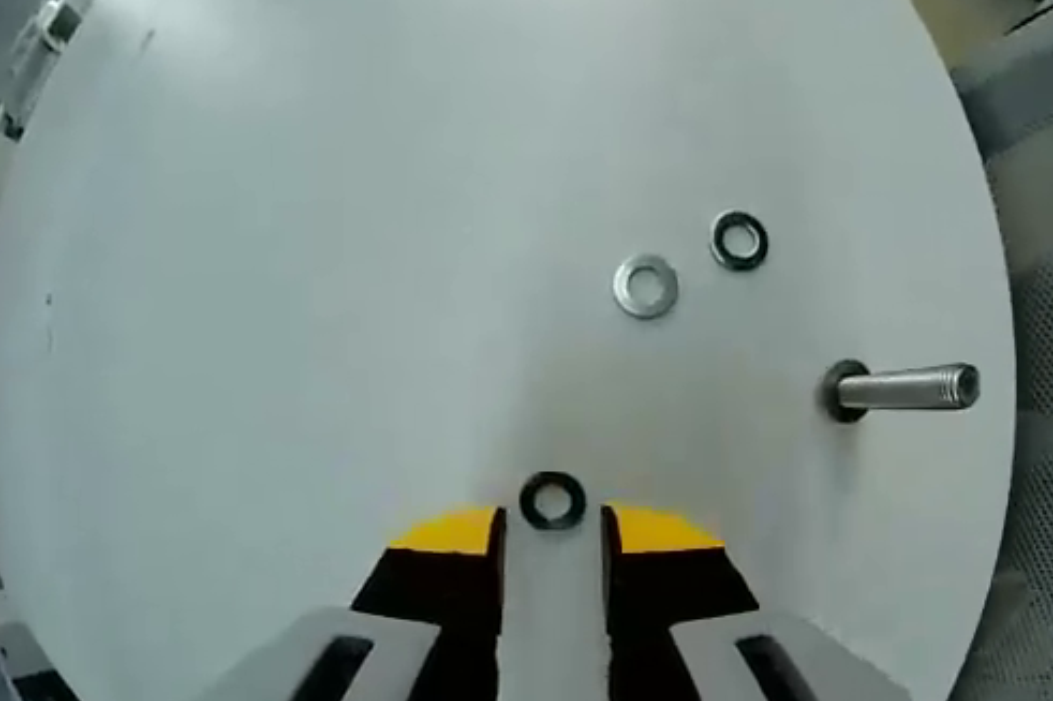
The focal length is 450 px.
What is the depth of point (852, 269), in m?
0.125
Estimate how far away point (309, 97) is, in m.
0.170
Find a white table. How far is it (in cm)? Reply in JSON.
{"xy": [307, 215], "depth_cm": 15.6}
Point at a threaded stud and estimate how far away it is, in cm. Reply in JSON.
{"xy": [899, 389], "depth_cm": 8.1}
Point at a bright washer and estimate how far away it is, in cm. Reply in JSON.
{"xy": [644, 288], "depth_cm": 13.4}
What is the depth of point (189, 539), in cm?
13.8
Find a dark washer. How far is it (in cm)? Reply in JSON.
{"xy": [554, 500], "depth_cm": 12.5}
